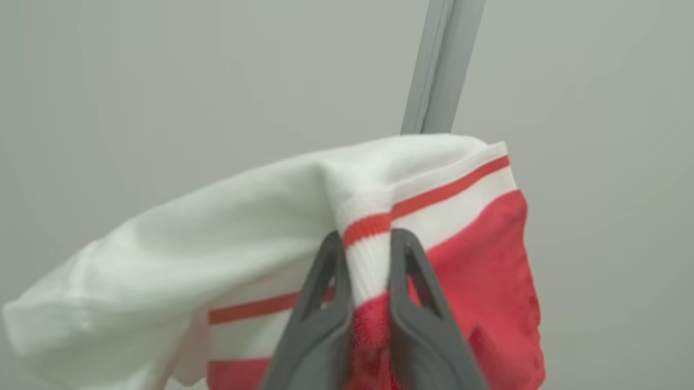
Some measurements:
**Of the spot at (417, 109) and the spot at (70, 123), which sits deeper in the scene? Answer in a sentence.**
The spot at (417, 109) is further.

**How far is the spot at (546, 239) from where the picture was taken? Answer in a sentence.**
The camera is 0.761 metres from the spot at (546, 239).

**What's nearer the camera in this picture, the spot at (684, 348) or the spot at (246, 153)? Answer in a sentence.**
It looks like the spot at (246, 153) is nearer.

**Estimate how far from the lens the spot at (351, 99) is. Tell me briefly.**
Depth: 0.605 metres.

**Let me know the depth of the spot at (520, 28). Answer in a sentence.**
It's 0.624 metres away.

